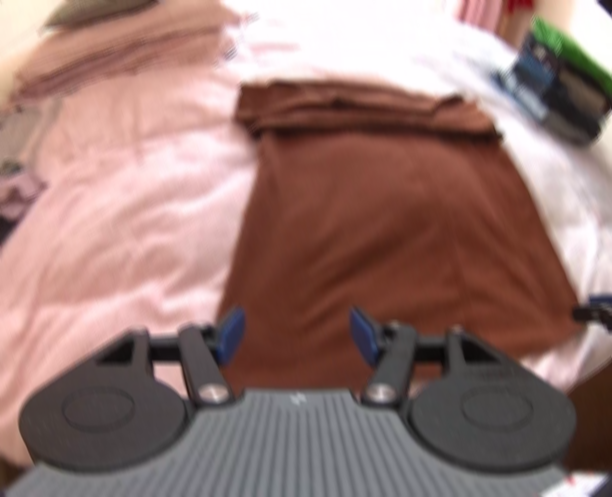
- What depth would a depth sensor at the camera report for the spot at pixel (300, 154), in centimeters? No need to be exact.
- 35 cm
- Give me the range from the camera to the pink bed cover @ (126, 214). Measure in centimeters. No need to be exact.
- 27 cm
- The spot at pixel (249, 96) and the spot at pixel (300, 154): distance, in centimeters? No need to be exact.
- 17 cm
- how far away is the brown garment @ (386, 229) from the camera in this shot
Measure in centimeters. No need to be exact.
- 28 cm
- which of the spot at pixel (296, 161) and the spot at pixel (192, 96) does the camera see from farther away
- the spot at pixel (192, 96)
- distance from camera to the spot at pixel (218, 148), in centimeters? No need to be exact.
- 36 cm
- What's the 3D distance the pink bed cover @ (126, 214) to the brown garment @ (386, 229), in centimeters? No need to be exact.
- 28 cm
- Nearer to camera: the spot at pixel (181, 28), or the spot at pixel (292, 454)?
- the spot at pixel (292, 454)
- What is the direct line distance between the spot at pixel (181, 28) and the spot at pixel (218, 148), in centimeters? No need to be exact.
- 39 cm
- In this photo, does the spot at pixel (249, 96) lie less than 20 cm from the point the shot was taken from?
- no
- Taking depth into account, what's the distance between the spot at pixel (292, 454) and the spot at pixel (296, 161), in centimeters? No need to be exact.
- 34 cm
